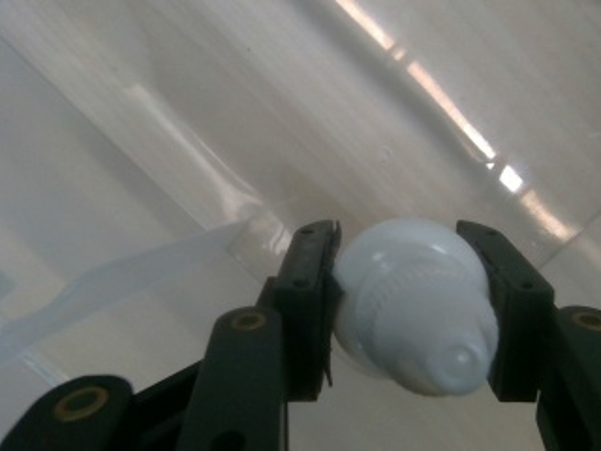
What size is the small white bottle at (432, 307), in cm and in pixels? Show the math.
Real size ~ 3.0 cm
Edges: (340, 307), (491, 307)
Size in the image = 491 - 340 = 151 px
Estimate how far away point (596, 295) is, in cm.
16.2
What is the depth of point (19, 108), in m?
0.157
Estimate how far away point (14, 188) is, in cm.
16.2
